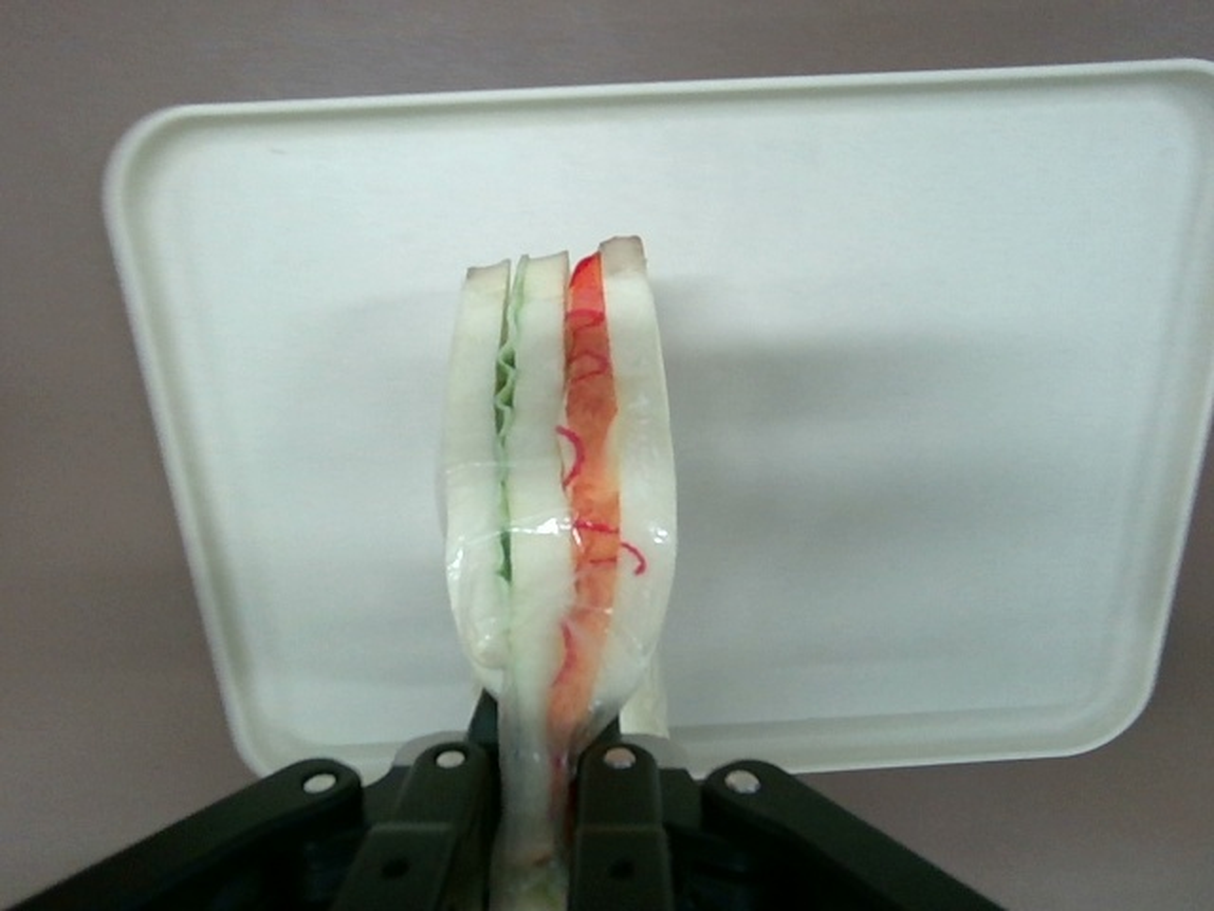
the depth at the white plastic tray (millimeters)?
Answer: 265
